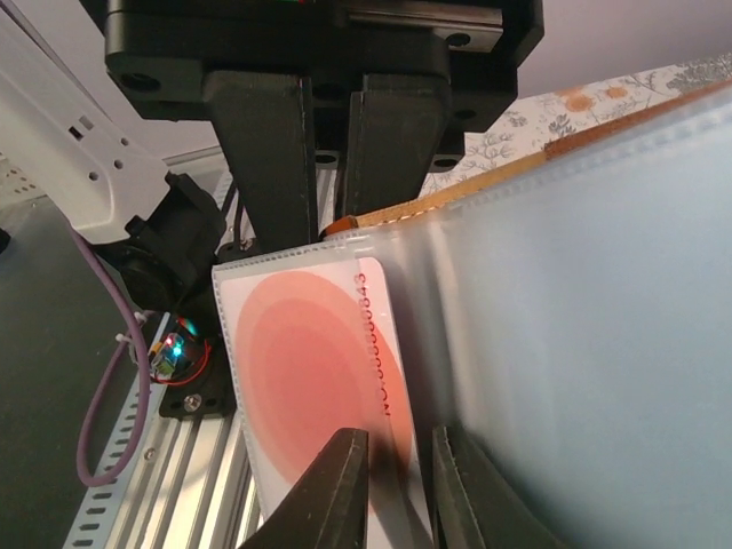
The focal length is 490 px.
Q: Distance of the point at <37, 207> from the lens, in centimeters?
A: 77.5 cm
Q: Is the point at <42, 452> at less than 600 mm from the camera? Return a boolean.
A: true
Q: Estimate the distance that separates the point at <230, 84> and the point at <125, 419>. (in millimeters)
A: 425 mm
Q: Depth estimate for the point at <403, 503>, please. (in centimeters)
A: 9.0 cm
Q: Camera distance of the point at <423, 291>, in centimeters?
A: 9.0 cm
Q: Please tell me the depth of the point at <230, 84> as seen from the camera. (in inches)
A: 3.9 in
